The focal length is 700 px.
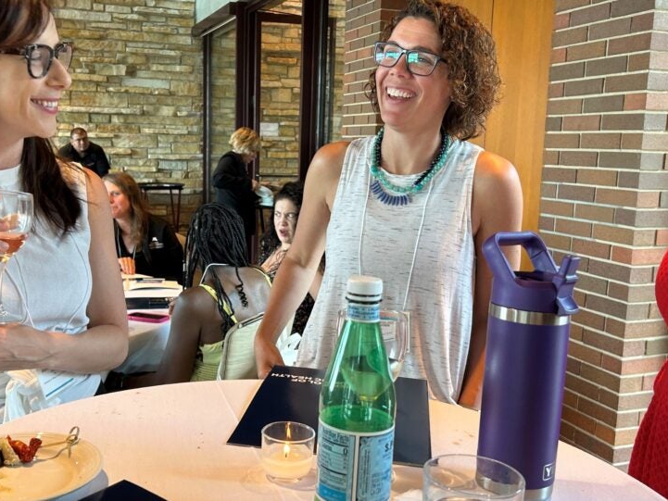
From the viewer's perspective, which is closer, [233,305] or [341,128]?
[233,305]

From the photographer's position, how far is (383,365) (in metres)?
0.87

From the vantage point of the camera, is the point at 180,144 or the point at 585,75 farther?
the point at 180,144

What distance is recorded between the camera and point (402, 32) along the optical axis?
1.71 meters

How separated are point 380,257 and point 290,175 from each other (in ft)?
22.4

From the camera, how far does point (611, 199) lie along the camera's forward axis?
2970 mm

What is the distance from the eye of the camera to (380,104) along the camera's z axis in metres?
1.75

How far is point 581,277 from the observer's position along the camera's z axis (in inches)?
122

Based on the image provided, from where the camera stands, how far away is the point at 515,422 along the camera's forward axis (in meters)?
0.90

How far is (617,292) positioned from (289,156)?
5.75 meters

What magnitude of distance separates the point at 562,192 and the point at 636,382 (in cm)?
87

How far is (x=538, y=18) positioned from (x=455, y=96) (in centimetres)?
201

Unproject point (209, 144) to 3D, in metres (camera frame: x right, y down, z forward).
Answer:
(-1.76, -1.50, 9.74)

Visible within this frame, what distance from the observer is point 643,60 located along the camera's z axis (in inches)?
110

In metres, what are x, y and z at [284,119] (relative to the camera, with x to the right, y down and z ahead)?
(-0.59, -1.56, 8.29)

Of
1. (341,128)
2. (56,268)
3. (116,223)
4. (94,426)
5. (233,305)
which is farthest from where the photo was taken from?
(341,128)

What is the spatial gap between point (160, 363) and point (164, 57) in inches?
303

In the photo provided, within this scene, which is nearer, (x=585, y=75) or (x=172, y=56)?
(x=585, y=75)

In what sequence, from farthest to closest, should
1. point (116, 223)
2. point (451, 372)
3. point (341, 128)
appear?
1. point (341, 128)
2. point (116, 223)
3. point (451, 372)

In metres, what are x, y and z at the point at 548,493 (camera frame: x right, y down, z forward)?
(0.28, 0.32, 0.95)

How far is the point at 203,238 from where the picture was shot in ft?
9.91

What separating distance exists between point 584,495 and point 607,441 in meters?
2.23

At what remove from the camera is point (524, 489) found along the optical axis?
866 mm
